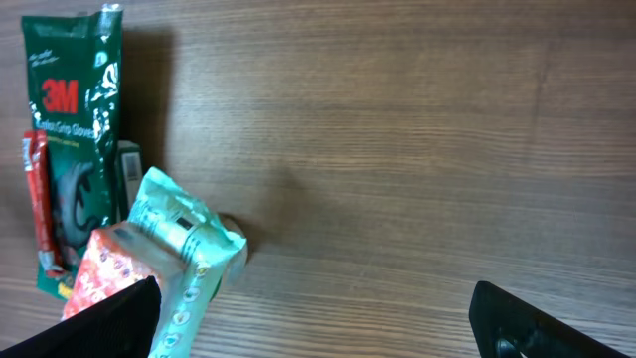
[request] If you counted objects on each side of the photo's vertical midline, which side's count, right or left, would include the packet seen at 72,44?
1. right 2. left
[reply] 2
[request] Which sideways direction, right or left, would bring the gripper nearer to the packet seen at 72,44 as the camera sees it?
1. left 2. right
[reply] 1
